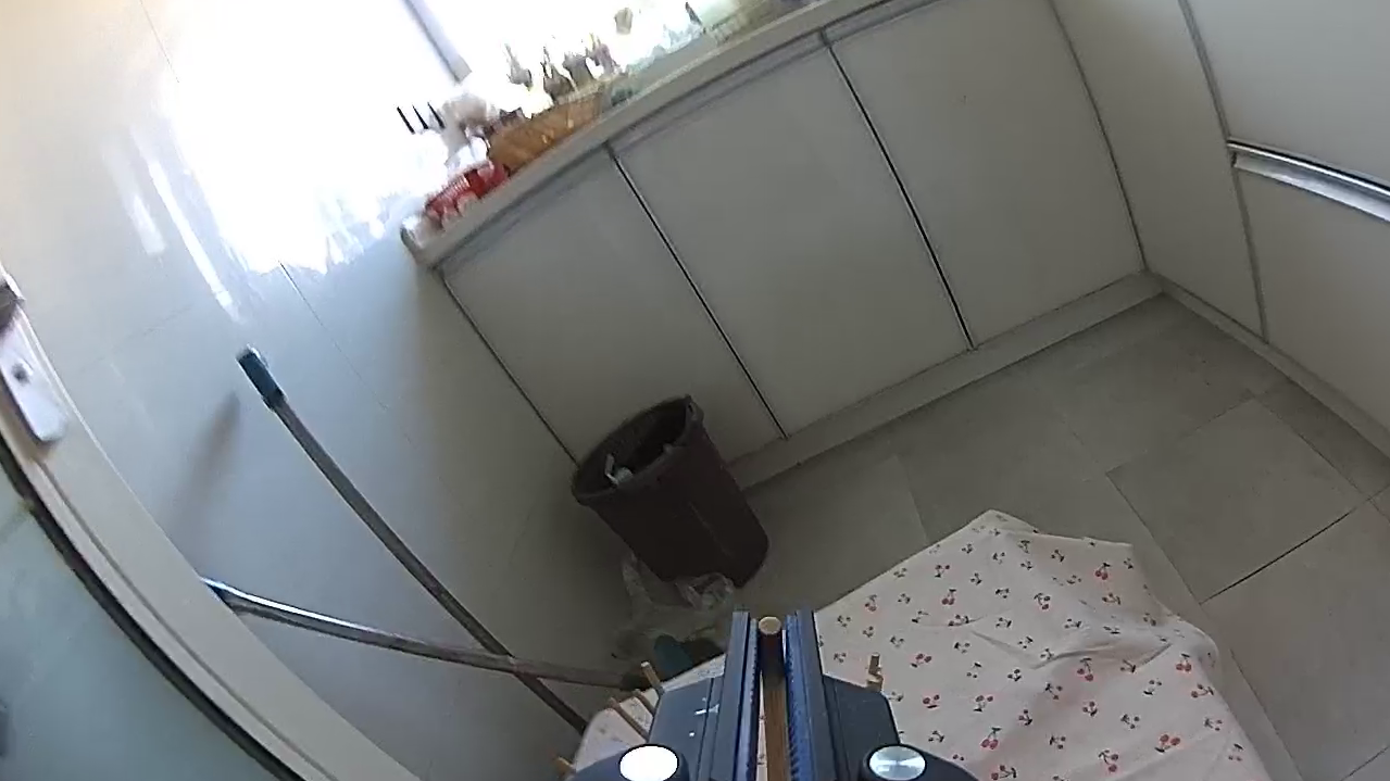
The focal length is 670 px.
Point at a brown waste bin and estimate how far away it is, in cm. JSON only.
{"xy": [654, 480], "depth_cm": 101.9}
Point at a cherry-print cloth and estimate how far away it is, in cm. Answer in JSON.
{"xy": [1035, 662], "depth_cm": 46.1}
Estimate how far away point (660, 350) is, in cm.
121.3
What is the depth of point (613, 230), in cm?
108.9
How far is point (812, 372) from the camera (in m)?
1.253
